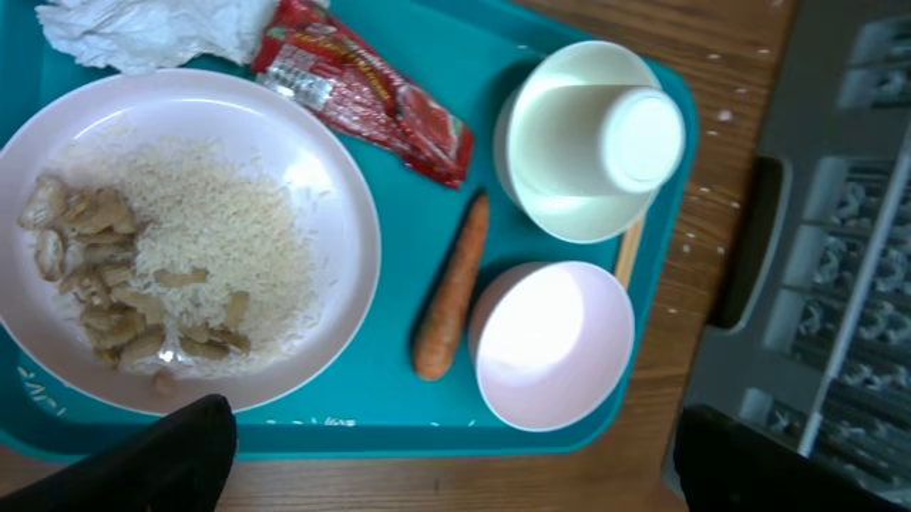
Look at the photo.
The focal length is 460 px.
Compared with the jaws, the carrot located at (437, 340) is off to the left.
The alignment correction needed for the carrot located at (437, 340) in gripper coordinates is 12 mm to the left and 106 mm down.
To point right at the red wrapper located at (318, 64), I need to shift 73 mm to the left and 57 mm up.
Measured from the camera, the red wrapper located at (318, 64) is 243 mm away.
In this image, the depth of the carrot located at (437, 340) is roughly 296 mm.
